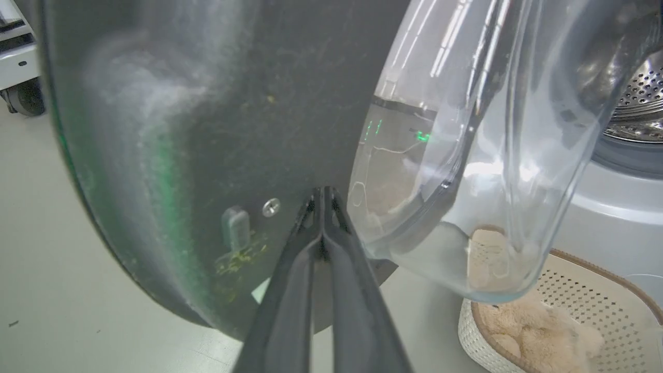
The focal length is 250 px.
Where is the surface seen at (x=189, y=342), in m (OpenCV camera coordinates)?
(-0.298, 0.344, 0.529)

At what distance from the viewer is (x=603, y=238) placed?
0.438 metres

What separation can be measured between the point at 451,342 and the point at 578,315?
262 mm

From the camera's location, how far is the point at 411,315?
543 mm

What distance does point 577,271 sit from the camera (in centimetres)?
45.1

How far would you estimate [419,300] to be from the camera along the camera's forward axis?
1.849 ft

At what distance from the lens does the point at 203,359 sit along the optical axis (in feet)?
1.670

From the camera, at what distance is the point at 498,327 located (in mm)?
433

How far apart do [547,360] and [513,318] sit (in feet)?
0.241

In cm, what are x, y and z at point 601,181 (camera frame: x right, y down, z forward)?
(46.1, -0.1, 40.3)

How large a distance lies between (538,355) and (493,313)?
0.280 ft

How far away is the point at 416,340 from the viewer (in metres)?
0.507

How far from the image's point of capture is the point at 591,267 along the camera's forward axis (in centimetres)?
43.6

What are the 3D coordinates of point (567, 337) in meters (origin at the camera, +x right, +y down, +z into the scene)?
(0.388, 0.253, 0.385)

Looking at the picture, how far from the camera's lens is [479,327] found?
0.388 m
